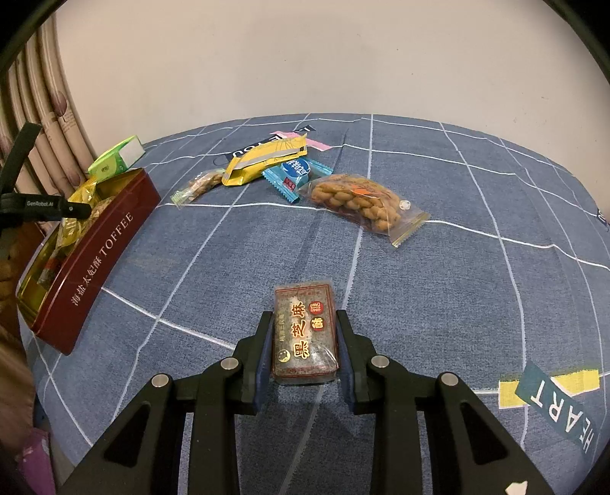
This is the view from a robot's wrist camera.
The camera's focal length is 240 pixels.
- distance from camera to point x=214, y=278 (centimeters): 16.3
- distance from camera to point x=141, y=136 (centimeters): 53.2
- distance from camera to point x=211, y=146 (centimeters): 35.0
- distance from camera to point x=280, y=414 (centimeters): 9.9
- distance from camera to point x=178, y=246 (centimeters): 19.4
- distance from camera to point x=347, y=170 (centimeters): 23.1
